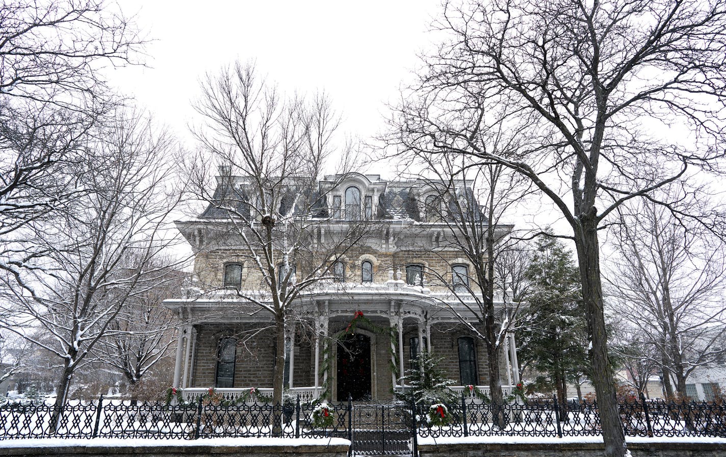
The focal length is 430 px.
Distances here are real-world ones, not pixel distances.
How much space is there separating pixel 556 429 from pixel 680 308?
11.0m

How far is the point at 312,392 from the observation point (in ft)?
49.6

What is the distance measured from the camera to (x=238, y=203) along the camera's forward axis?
17.4 m

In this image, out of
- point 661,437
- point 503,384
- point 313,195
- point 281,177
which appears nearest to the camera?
point 661,437

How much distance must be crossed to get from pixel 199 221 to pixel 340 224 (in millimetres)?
6627

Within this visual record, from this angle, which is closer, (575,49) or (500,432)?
(575,49)

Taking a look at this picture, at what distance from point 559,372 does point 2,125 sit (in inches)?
794

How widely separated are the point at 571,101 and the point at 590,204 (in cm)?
203

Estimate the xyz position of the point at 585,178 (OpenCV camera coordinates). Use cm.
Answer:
(421, -95, 817)

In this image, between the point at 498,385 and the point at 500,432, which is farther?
the point at 498,385

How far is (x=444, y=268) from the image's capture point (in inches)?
826

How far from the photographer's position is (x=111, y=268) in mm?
12336

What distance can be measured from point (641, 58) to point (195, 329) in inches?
676

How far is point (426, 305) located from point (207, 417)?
9.82 meters

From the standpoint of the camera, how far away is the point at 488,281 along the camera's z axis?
13.9m

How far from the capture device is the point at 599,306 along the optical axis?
732 centimetres

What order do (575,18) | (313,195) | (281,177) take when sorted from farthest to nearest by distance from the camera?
(313,195) > (281,177) > (575,18)

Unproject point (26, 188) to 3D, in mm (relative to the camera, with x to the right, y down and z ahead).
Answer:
(-6537, -768, 8398)

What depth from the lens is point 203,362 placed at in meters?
18.3

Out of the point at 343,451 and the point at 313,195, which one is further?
the point at 313,195

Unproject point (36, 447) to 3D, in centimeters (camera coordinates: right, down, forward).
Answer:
(-615, 412, 813)

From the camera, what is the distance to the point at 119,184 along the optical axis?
13.0 metres

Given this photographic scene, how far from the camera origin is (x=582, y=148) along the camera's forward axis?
8547mm
